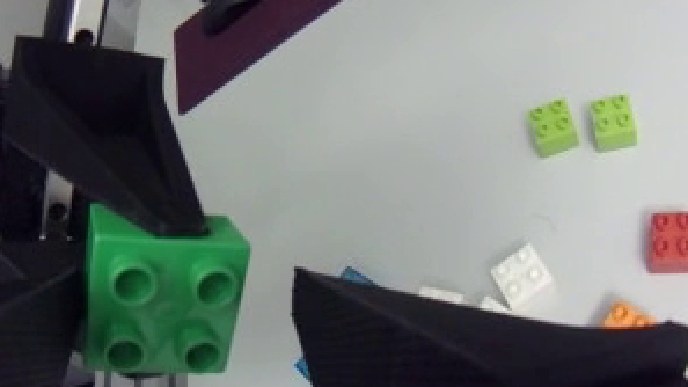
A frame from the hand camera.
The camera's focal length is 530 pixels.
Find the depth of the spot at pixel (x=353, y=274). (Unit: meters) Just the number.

0.383

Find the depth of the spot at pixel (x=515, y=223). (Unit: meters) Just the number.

0.359

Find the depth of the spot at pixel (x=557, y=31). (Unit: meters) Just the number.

0.420

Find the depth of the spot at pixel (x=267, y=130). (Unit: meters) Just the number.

0.554

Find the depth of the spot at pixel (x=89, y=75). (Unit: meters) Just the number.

0.135

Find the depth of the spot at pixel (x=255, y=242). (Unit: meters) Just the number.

0.475

